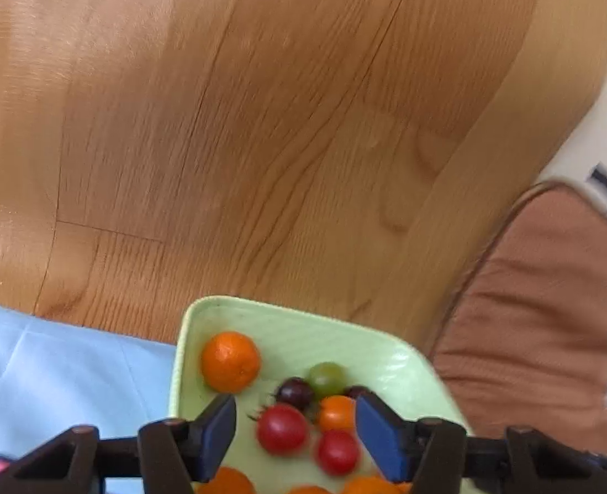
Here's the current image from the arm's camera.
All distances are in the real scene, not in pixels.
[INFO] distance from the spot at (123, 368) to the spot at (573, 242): 39.5 cm
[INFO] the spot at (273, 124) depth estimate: 25.9 cm
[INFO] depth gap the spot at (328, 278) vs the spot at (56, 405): 15.0 cm
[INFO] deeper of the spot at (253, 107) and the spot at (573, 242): The spot at (573, 242)
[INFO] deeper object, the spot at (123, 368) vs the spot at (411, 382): The spot at (411, 382)
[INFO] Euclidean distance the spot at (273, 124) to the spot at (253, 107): 1.7 cm
